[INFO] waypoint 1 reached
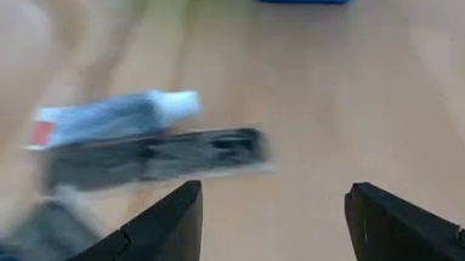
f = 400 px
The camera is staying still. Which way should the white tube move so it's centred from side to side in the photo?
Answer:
right
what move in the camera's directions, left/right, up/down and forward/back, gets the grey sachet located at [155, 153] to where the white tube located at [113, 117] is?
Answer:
0.024 m left, 0.021 m up, 0.000 m forward
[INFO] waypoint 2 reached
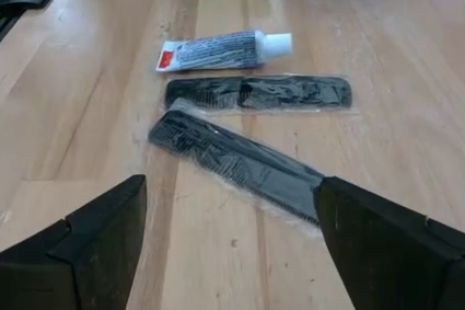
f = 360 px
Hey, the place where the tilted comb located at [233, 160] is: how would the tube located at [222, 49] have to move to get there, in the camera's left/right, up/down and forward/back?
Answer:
0.002 m right, 0.074 m down, 0.047 m back
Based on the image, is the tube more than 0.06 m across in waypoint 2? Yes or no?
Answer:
no
